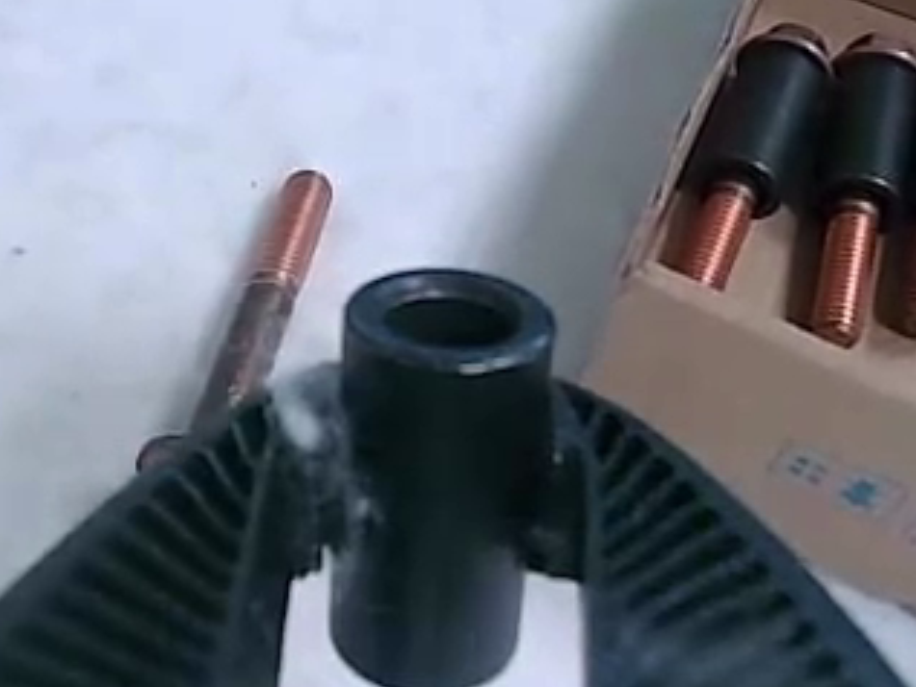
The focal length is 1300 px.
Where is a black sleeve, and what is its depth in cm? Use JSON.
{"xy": [446, 515], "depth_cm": 12.1}
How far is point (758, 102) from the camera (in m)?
0.243
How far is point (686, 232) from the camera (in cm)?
23.6
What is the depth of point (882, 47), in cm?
25.4
